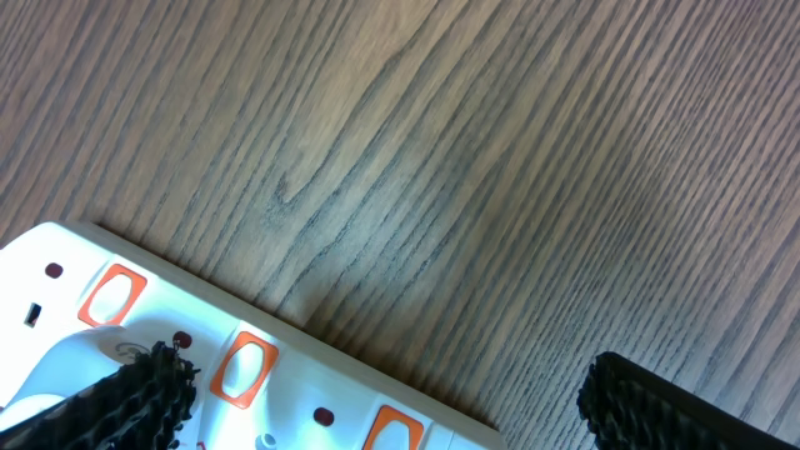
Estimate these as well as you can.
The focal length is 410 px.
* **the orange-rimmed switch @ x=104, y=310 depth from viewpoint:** 14.2 cm.
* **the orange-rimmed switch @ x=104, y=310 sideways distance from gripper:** Left 10.3 cm.
